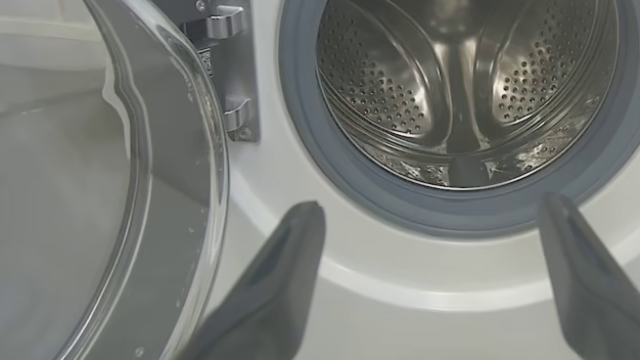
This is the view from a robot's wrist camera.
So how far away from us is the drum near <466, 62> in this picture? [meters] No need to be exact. 0.75 meters
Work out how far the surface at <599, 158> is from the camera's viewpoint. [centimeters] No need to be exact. 43 centimeters
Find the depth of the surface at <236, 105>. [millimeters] 452 millimeters
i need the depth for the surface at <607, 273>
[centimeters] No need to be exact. 7 centimeters
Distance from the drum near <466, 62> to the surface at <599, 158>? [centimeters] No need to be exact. 36 centimeters
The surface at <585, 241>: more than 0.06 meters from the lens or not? Yes
